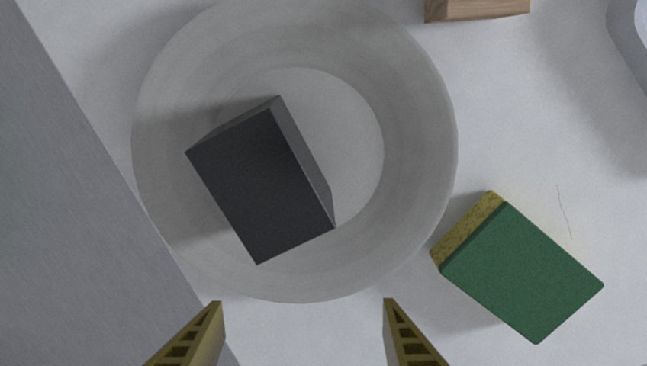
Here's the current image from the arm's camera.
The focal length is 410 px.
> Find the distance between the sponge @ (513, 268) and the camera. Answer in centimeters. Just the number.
26.3
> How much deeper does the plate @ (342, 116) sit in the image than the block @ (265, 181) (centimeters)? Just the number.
5.2
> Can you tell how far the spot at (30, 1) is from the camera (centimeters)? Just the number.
23.4
